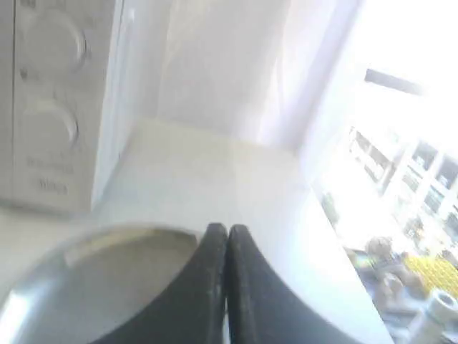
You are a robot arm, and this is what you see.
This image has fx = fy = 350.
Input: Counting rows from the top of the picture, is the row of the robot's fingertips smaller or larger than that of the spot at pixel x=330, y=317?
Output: smaller
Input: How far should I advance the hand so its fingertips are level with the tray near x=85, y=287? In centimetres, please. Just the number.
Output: 15.4
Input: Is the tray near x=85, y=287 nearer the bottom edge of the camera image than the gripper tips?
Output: yes
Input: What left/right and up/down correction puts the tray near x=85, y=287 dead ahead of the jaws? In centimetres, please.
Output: left: 12.4, then down: 14.6
